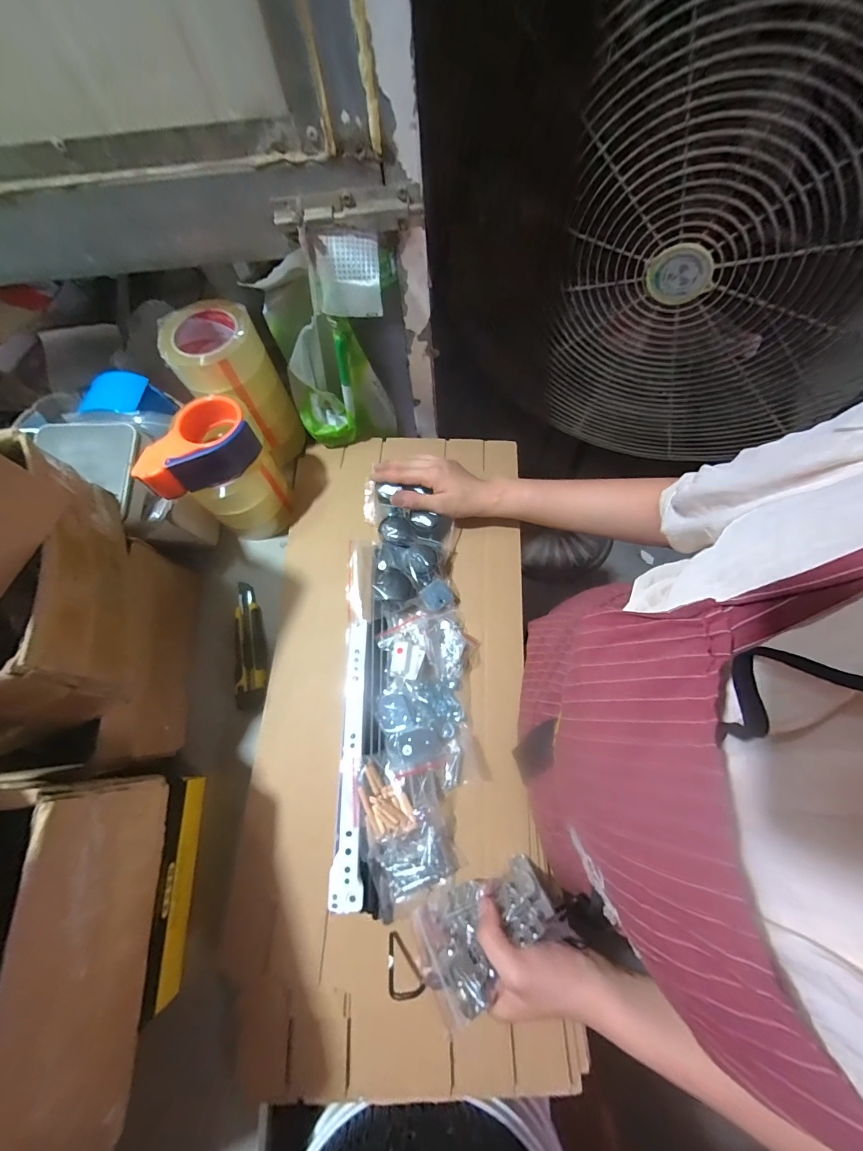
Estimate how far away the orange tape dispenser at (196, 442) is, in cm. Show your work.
Edges: (239, 405), (159, 496)
Physical size parallel to the image plane ≈ 15.1 cm
Apparent size = √((239 - 159)² + (496 - 405)²) = 121 px
Focal length ≈ 400 px
Distance = focal length × physical size / apparent size = 400 × 15.1 / 121 = 49.9 cm
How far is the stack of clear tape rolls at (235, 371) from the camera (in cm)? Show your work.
Edges: (199, 300), (285, 468)
Physical size parallel to the image plane ≈ 26.7 cm
Apparent size = √((285 - 199)² + (468 - 300)²) = 189 px
Distance = focal length × physical size / apparent size = 400 × 26.7 / 189 = 56.5 cm
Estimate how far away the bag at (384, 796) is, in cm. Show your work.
Edges: (370, 759), (393, 839)
Physical size parallel to the image plane ≈ 9.0 cm
Apparent size = √((393 - 370)² + (839 - 759)²) = 83 px
Distance = focal length × physical size / apparent size = 400 × 9.0 / 83 = 43.4 cm
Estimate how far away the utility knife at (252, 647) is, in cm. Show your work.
Edges: (251, 586), (253, 711)
Physical size parallel to the image plane ≈ 17.0 cm
Apparent size = √((253 - 251)² + (711 - 586)²) = 125 px
Distance = focal length × physical size / apparent size = 400 × 17.0 / 125 = 54.4 cm
